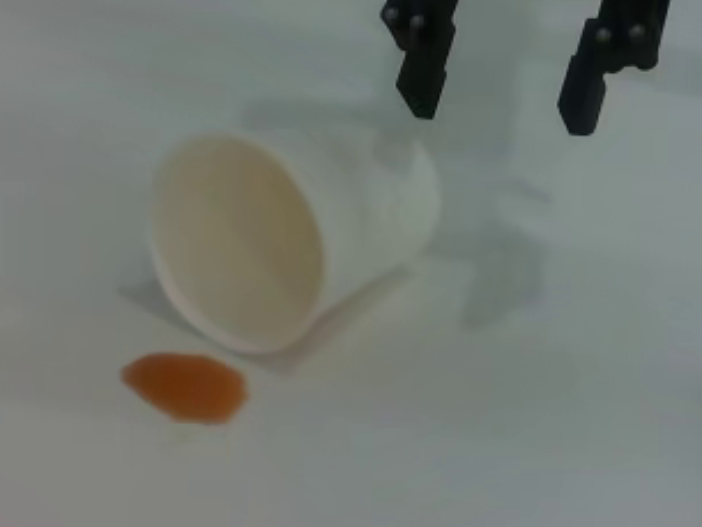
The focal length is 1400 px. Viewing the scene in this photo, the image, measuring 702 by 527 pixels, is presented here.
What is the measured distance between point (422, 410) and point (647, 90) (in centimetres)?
30.2

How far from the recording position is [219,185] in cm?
45.8

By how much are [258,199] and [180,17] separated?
0.277m

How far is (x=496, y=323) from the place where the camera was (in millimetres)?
471

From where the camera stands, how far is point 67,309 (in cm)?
45.7

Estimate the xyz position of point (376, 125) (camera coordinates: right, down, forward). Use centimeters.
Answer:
(1.1, -6.0, 60.8)

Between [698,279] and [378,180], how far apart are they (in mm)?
129

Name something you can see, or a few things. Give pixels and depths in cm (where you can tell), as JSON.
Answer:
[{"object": "white paper cup", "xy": [286, 235], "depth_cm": 46.2}, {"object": "small orange-brown water stain", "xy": [185, 383]}]

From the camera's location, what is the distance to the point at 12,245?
1.615 ft

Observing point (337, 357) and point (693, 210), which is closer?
point (337, 357)

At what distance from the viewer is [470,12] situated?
2.454ft

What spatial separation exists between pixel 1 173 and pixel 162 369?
148 mm

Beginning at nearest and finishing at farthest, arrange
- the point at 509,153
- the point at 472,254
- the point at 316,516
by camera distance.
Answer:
the point at 316,516
the point at 472,254
the point at 509,153

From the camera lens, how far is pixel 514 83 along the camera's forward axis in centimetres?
66.5

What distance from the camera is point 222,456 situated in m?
0.396

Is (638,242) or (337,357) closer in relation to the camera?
(337,357)

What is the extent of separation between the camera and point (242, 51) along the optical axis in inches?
26.51

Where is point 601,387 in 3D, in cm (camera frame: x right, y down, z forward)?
(7.9, 3.9, 44.2)
